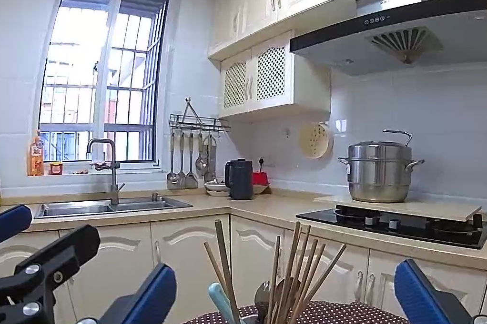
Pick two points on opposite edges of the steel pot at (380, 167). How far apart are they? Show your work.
Real size ~ 28.9 cm
Opposite edges: (348, 186), (412, 157)
Size in the image = sqrt((412 - 348)**2 + (186 - 157)**2) = 70 px
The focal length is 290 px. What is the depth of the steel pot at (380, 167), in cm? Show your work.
Depth = focal length * real size / size in the image = 290 * 28.9 / 70 = 119.7 cm
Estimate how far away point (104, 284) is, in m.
1.029
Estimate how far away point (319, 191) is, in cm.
177.9
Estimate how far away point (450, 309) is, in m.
0.085
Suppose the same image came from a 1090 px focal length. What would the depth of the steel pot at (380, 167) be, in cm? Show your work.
Depth = focal length * real size / size in the image = 1090 * 28.9 / 70 = 450.0 cm
